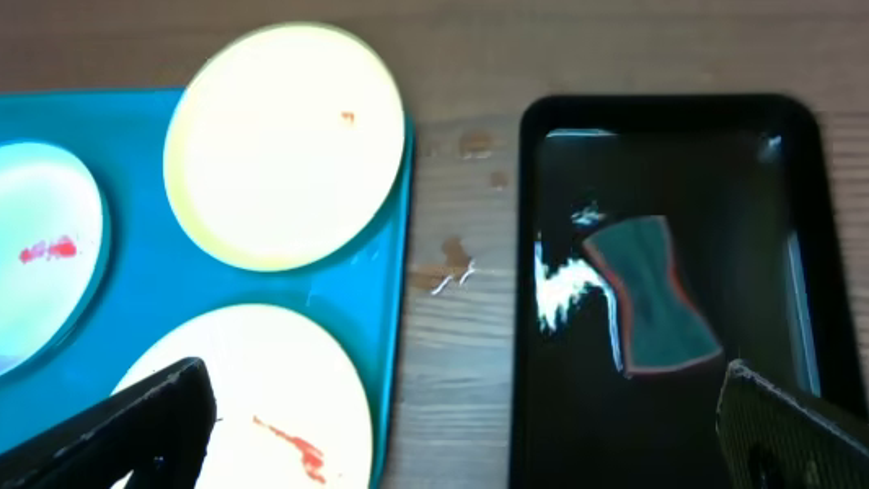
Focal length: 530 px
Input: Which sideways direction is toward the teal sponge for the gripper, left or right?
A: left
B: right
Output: B: right
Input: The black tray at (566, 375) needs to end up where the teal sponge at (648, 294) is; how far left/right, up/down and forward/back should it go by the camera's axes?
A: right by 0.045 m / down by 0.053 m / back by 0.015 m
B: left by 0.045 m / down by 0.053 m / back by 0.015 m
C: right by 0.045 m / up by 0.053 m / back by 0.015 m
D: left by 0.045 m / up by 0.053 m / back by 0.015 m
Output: C: right by 0.045 m / up by 0.053 m / back by 0.015 m
